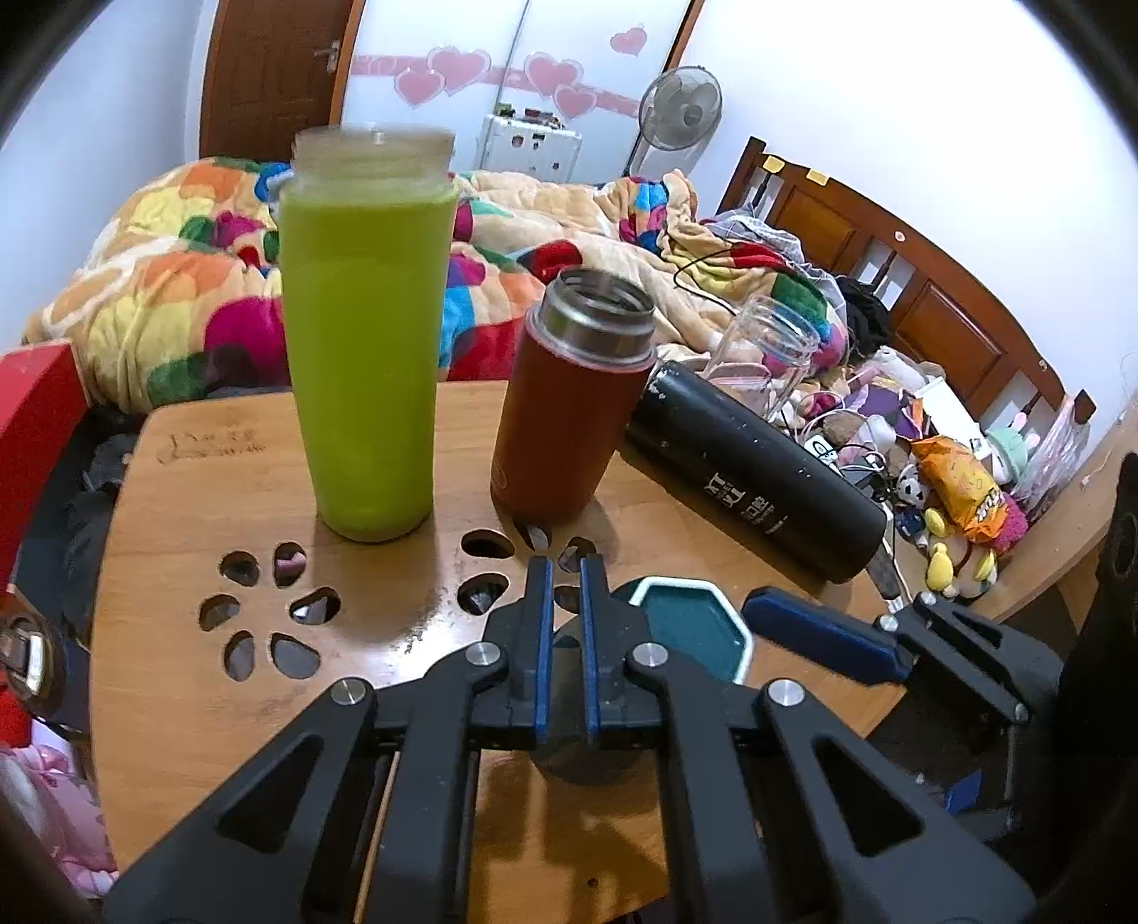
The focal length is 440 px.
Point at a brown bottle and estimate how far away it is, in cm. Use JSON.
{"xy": [582, 360], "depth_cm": 16.5}
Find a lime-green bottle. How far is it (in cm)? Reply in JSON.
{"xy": [365, 216], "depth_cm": 9.9}
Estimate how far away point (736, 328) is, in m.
0.286
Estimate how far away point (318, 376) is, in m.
0.133
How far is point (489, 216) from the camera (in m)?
0.657
